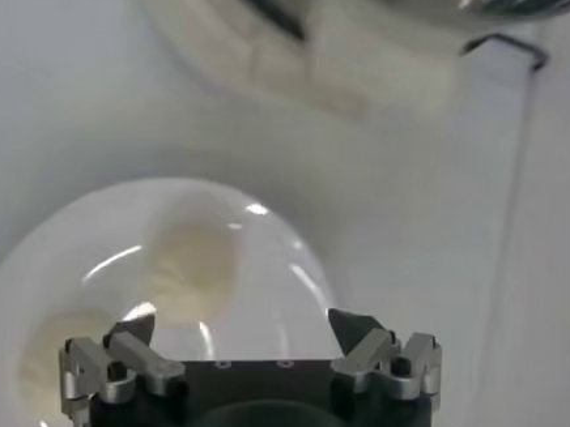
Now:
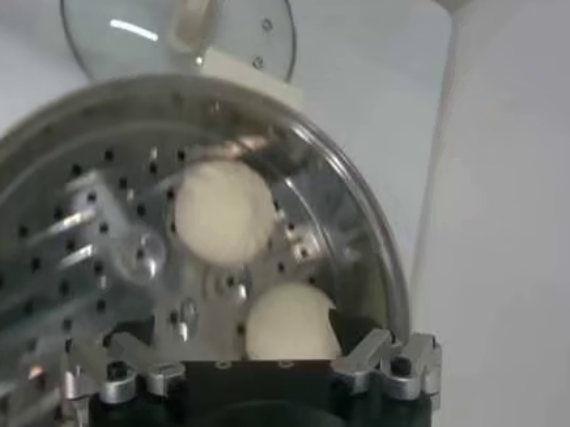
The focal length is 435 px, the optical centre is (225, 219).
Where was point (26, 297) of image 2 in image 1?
out of view
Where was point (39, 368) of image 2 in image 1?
out of view
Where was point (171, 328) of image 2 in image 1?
out of view
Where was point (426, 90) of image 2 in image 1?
out of view
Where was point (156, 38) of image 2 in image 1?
out of view
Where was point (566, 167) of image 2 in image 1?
out of view
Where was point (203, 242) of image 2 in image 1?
out of view
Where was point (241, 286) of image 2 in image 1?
out of view
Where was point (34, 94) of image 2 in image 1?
out of view
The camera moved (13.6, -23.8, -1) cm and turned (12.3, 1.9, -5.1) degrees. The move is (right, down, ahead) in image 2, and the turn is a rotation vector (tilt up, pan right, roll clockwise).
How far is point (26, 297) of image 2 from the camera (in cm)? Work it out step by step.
Same point in image 1: out of view, so can't triangulate
Depth ~ 27.6 cm
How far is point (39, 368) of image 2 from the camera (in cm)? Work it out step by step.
Same point in image 1: out of view, so can't triangulate
Depth ~ 27.4 cm
